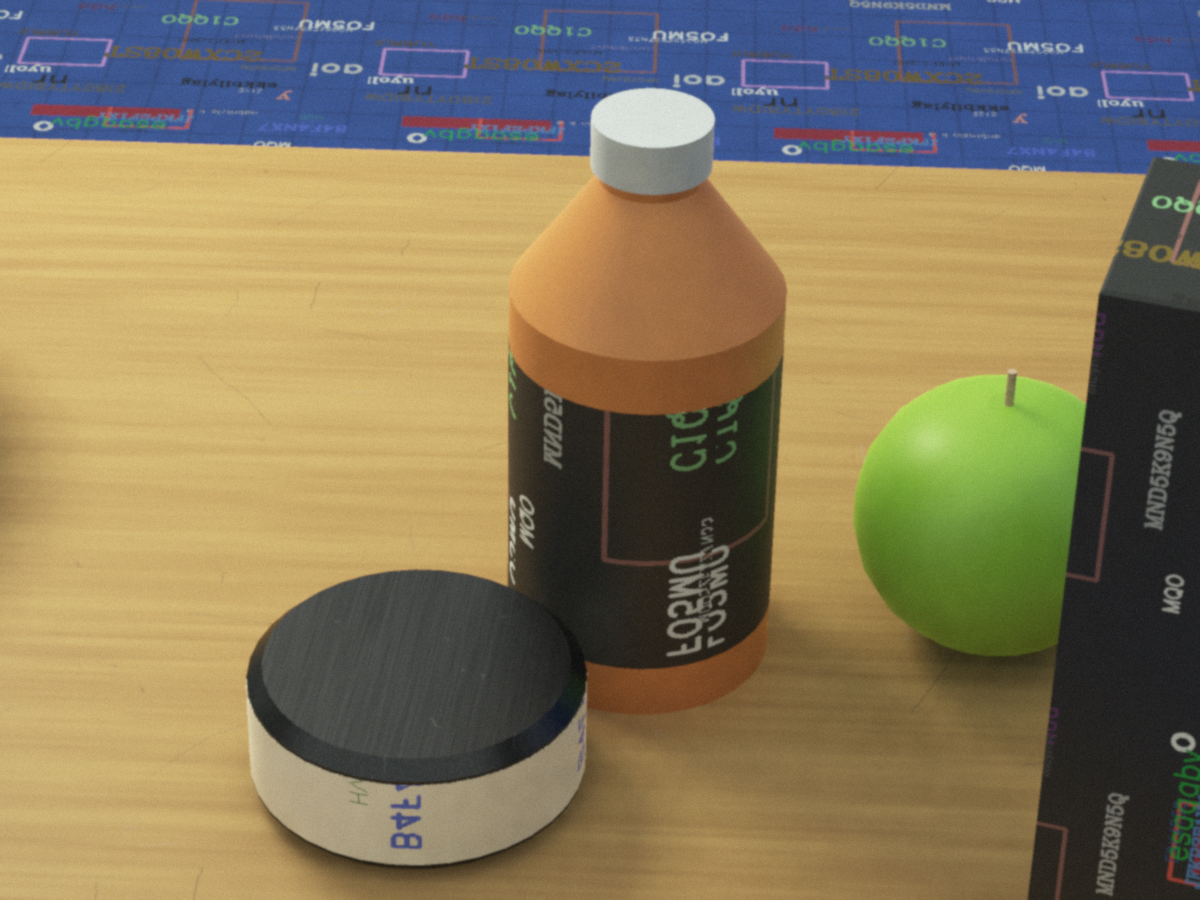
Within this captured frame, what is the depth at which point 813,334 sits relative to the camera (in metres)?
1.032

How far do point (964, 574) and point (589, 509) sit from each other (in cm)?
9.9

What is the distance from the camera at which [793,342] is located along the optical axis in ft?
3.373

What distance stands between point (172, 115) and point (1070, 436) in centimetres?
228.6

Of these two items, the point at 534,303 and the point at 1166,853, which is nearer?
the point at 1166,853

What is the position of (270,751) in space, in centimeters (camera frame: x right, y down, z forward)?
(-8.1, 7.4, 82.1)

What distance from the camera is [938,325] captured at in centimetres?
103.8

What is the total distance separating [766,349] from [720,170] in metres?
0.292

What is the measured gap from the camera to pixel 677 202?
0.816 metres

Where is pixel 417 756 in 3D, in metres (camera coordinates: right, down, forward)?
(-0.044, 0.073, 0.805)

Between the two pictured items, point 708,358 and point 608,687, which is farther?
point 608,687

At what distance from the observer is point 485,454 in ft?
3.197

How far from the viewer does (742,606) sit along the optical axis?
87.1cm

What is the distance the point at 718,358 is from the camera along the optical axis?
2.688ft

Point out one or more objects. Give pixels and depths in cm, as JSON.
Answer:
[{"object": "can", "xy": [417, 718], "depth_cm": 81.7}]

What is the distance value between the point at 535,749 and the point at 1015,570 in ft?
0.445

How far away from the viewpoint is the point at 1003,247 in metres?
1.077

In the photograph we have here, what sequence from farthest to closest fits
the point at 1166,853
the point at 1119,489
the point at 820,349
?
the point at 820,349 → the point at 1166,853 → the point at 1119,489
